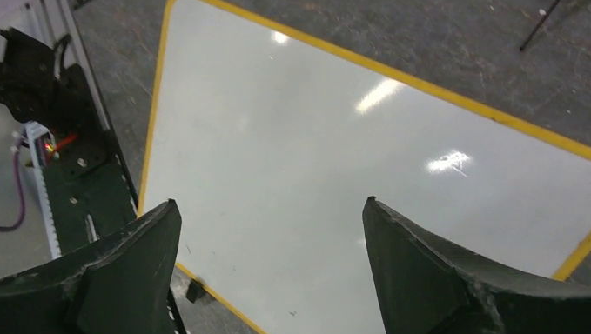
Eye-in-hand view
From where the camera is, is the spot at (210, 202) the more distant one compared to the spot at (16, 18)?

no

Is the spot at (205, 260) set back farther from the camera than the spot at (325, 90)?

yes

Which object, the spot at (232, 210) or the spot at (185, 268), has more distance to the camera?

the spot at (185, 268)

Tell me the distance from the viewpoint to the spot at (326, 180). Use inches.

11.0 inches

Distance from the spot at (325, 90) to the spot at (326, 180) in inches?

2.6 inches

Based on this photo, what's the distance between the spot at (185, 268) and the spot at (205, 260) in inches?

1.4 inches

